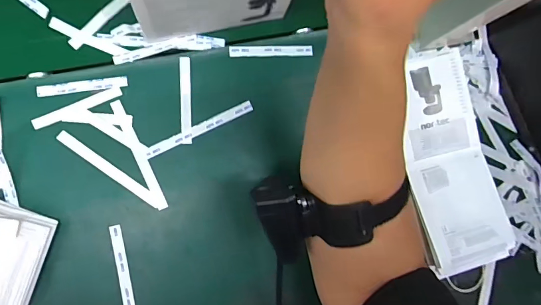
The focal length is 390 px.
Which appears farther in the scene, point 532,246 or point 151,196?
point 532,246

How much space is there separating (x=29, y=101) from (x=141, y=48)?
0.121 meters

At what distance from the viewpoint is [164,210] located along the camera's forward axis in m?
0.387

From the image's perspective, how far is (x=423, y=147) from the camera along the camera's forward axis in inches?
13.88

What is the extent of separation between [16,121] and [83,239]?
132mm

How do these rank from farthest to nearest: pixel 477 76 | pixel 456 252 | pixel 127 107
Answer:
pixel 477 76 → pixel 127 107 → pixel 456 252

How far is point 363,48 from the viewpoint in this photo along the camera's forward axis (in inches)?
8.28

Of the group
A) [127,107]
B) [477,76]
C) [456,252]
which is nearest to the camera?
[456,252]

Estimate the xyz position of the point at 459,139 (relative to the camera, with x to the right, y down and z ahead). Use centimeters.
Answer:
(16.7, -1.2, 35.8)

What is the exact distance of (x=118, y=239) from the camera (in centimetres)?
37.8

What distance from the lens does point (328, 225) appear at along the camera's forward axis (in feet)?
0.981

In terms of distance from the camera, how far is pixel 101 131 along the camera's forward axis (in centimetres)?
37.8

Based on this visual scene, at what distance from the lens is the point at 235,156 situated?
15.96 inches

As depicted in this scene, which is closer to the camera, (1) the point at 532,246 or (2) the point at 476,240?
(2) the point at 476,240

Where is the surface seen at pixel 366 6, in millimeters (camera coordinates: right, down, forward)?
(46, -71, 191)

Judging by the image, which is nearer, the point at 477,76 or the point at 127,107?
the point at 127,107

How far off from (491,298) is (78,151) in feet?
1.516

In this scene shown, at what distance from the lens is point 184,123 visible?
0.395 metres

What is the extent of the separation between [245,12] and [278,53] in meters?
0.053

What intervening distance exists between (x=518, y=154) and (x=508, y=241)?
0.480ft

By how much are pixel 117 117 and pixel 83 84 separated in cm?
4.8

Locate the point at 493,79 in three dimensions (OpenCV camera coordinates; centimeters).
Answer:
(24.8, -8.2, 45.0)

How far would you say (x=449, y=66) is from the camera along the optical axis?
35.5 cm
